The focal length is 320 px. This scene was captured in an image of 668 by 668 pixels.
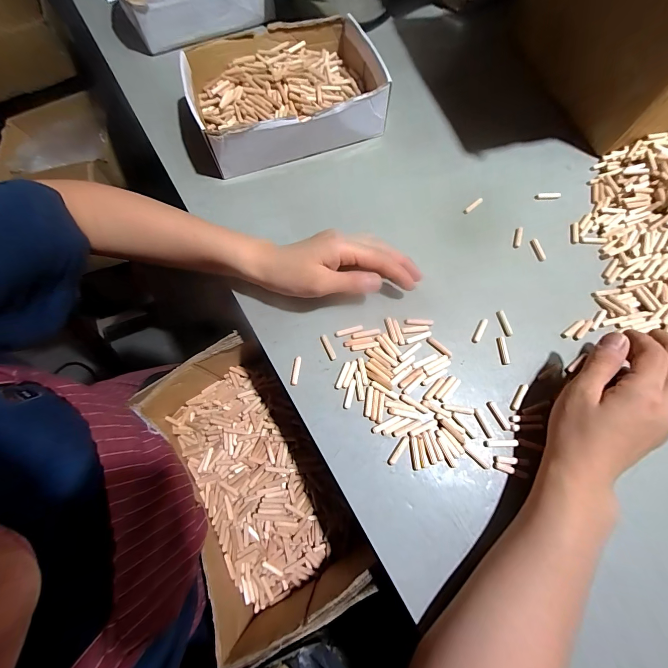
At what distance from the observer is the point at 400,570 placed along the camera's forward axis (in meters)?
0.27

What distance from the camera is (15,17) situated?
848 mm

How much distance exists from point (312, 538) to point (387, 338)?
270 mm

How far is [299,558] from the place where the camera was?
1.283 feet

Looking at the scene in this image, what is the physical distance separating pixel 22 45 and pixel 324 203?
1.12m

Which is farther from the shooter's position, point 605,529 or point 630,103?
point 630,103

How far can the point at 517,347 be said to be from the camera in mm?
340

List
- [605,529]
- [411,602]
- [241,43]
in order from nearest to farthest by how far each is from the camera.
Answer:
[605,529] → [411,602] → [241,43]

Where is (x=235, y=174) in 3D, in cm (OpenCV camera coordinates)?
(-13.2, -21.4, 42.7)

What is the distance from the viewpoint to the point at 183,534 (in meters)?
0.26

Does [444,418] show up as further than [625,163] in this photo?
No

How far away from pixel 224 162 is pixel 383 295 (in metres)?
0.27

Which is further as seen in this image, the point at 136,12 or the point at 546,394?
the point at 136,12

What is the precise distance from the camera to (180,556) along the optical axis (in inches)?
9.90

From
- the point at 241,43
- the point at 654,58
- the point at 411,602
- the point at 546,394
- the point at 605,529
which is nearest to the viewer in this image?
the point at 605,529

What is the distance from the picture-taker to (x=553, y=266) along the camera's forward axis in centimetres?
37.9

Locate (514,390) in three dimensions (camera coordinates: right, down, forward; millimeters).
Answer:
(183, 57, 322)

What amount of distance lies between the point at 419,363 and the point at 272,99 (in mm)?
406

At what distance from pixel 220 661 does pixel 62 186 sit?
0.49 meters

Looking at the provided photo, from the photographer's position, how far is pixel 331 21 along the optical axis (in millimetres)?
453

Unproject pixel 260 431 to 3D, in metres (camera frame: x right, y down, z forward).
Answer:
(-0.095, 0.125, 0.408)

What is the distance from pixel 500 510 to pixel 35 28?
145.0 centimetres

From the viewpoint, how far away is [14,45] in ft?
2.79
